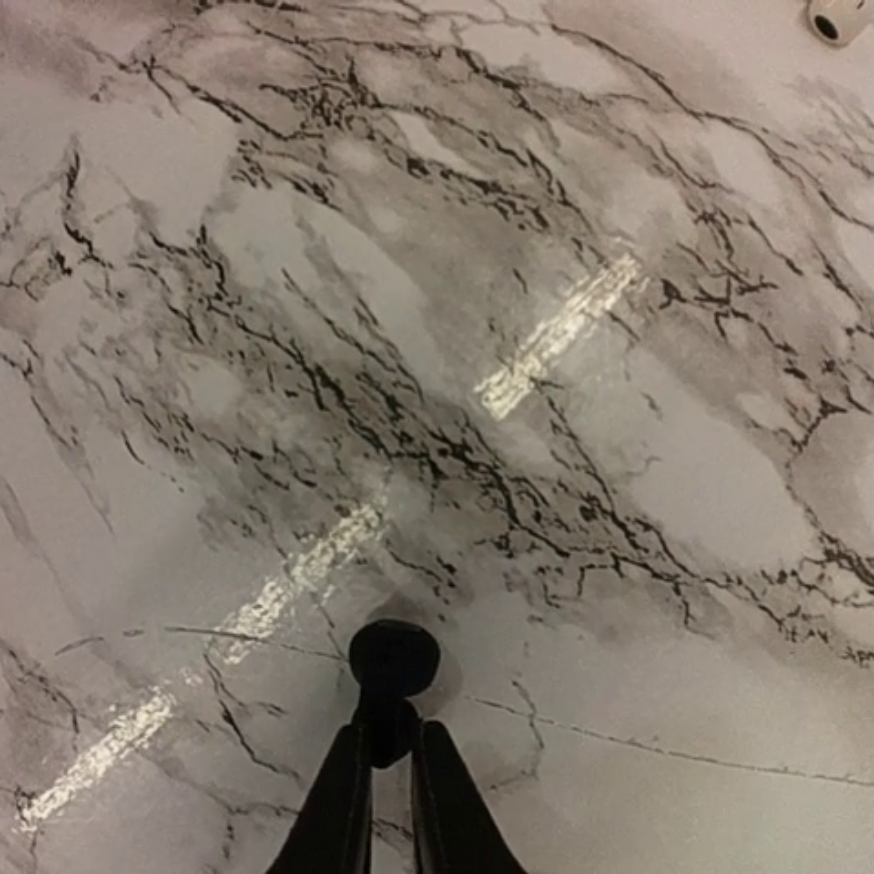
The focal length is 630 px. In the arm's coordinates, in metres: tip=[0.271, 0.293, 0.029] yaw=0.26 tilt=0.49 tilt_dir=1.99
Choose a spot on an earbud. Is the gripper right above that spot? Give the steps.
Earbud: pixel (845, 26)
Where the gripper would land: (397, 726)
Offset right in the image ≈ 0.114 m
Offset up in the image ≈ 0.152 m
Image right, in the arm's axes = (cos(yaw), sin(yaw)) = (cos(0.26), sin(0.26)) = (0.966, 0.257)
Image up, in the arm's axes = (-sin(yaw), cos(yaw)) = (-0.257, 0.966)
Move = offset right × image right + offset up × image up = 0.114 × (0.966, 0.257) + 0.152 × (-0.257, 0.966) = (0.071, 0.176) m
Goal = tip + move = (0.271, 0.293) + (0.071, 0.176) = (0.342, 0.469) m
Distance to move = √(0.071² + 0.176²) = 0.190 m
Lined up (within 0.02 m)? 0.190 ≥ 0.02, so no
